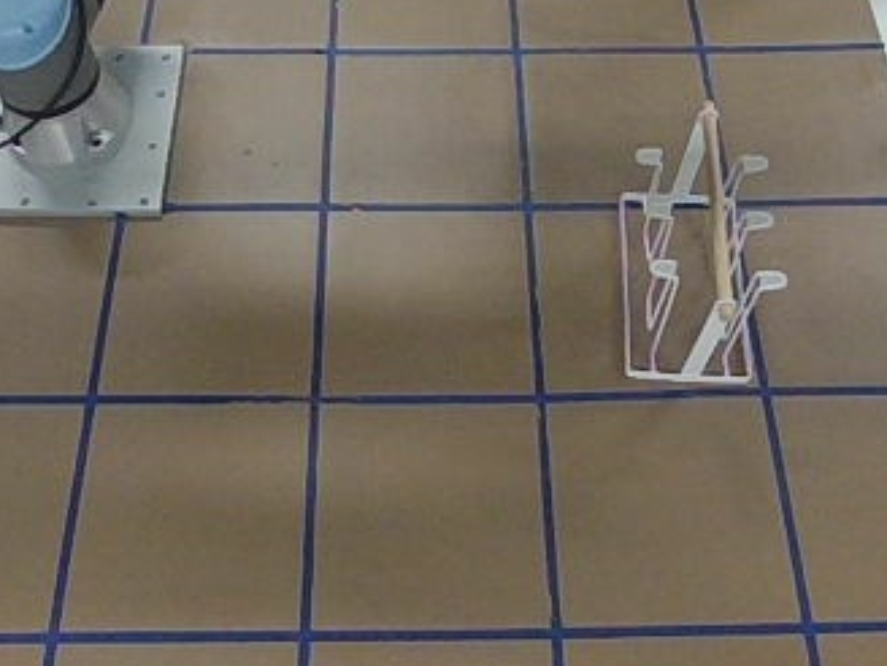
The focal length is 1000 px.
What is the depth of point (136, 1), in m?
1.341
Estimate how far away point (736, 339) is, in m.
1.080
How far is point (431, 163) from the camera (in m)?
1.213
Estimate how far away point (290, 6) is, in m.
1.342
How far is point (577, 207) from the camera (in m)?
1.176
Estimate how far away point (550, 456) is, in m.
1.027
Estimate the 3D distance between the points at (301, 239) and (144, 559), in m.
0.386
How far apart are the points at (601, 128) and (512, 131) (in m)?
0.110
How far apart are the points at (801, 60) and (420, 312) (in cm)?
60.5
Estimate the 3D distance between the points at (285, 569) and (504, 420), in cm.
26.7
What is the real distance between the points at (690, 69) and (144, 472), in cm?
82.0
